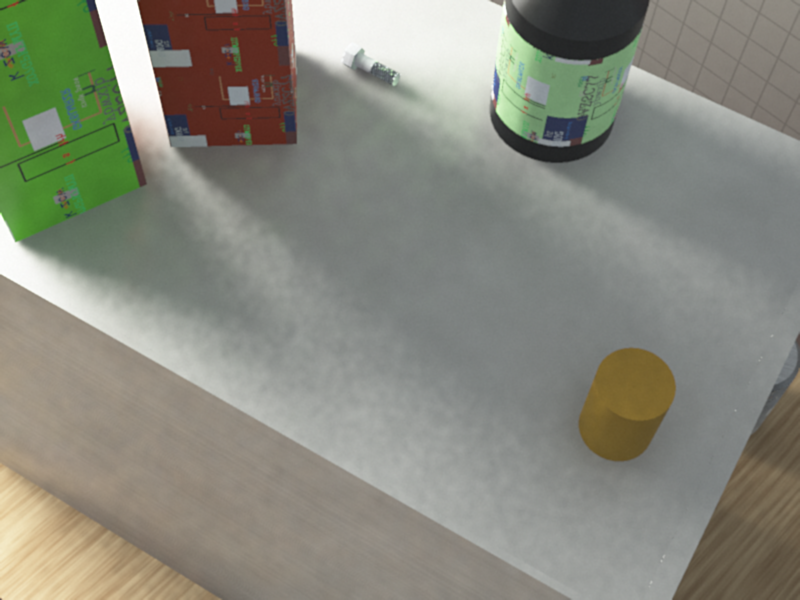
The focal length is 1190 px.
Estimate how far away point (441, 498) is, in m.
0.541
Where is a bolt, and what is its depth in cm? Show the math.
Position in the image: (368, 64)
Endpoints: (345, 50), (395, 84)
Span in the image = √((395 - 345)² + (84 - 50)²) = 60 px
True span ≈ 3.4 cm
Distance from the camera = focal length · true span / span in the image = 1190 · 3.4 / 60 = 67.4 cm
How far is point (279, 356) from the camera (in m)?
0.575
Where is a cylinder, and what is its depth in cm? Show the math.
Position in the image: (626, 404)
Endpoints: (590, 387), (661, 422)
Span in the image = √((661 - 590)² + (422 - 387)²) = 79 px
True span ≈ 3.4 cm
Distance from the camera = focal length · true span / span in the image = 1190 · 3.4 / 79 = 51.2 cm
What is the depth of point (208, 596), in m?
0.980
